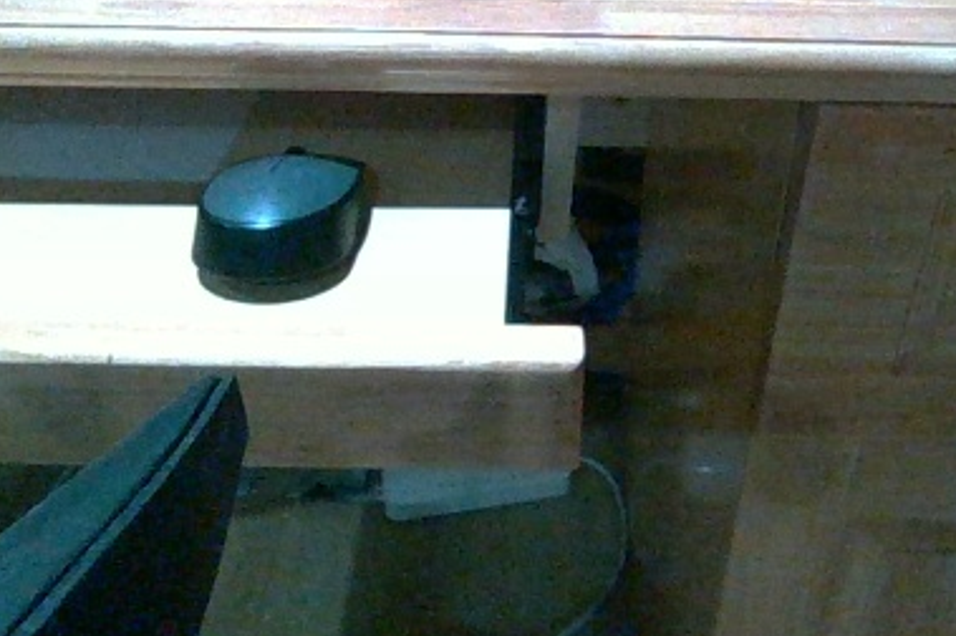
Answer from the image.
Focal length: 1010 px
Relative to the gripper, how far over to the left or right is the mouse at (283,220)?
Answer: 10.1 cm to the left
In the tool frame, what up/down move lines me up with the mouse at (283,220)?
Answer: 12.2 cm down
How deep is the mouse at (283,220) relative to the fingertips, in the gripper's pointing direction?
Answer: 22.7 cm
